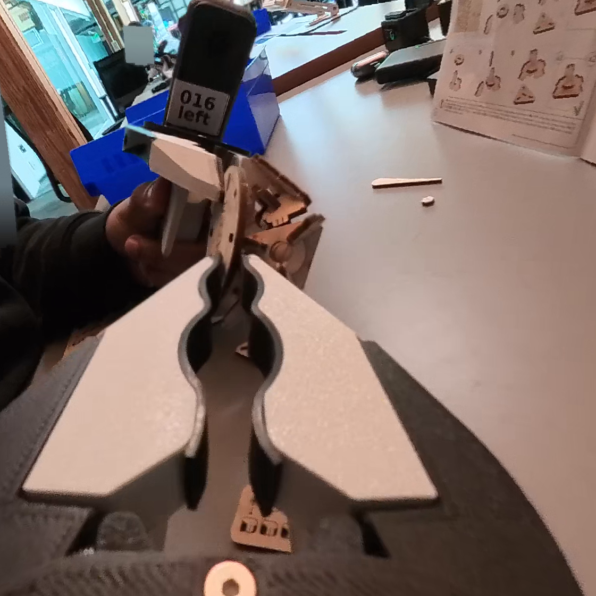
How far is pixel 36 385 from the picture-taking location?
0.248 ft

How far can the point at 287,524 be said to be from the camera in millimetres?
175

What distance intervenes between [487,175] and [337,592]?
34.6 cm

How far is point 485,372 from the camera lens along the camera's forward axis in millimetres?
209

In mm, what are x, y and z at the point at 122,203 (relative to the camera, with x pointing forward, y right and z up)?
(270, -119, 63)

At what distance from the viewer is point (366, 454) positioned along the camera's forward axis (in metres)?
0.073

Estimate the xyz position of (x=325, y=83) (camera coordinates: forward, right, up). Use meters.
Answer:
(0.777, 0.039, 0.384)

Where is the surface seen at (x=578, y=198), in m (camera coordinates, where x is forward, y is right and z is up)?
(0.288, 0.164, 0.061)

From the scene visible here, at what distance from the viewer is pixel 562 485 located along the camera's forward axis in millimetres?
165

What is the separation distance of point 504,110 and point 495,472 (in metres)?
0.372

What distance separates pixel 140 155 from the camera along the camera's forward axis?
0.776ft

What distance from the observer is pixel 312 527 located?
0.073 m

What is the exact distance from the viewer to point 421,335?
9.38 inches

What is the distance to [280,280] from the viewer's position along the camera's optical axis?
11.6cm
